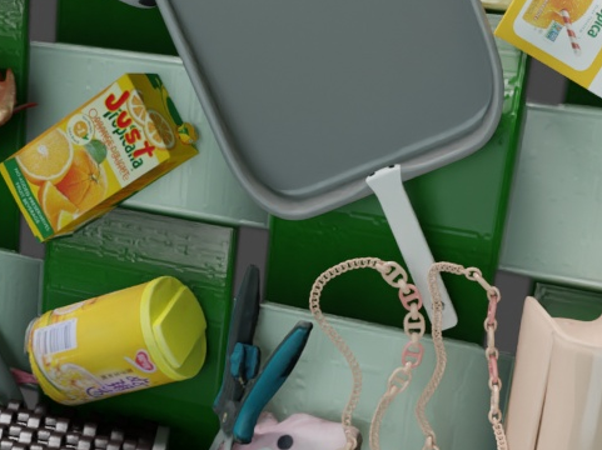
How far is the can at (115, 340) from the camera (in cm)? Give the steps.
Opposite edges: (32, 372), (206, 319)
True size: about 11.9 cm
Apparent size = sqrt((206 - 32)^2 + (372 - 319)^2) = 182 px
Focal length: about 1150 px
Depth = focal length * true size / apparent size = 1150 * 11.9 / 182 = 75.2 cm
